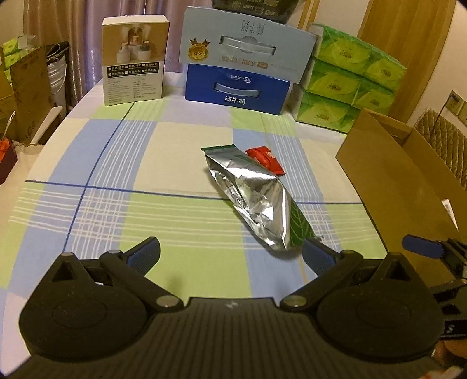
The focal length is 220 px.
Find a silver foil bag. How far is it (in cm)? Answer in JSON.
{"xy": [256, 192], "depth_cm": 27.4}
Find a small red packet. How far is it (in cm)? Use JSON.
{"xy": [261, 154], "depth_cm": 34.6}
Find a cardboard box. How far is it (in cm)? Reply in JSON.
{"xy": [216, 37], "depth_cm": 35.6}
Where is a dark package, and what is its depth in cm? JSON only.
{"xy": [278, 11], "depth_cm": 32.6}
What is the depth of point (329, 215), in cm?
31.6
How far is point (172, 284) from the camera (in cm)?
20.4
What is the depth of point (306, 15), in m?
0.74
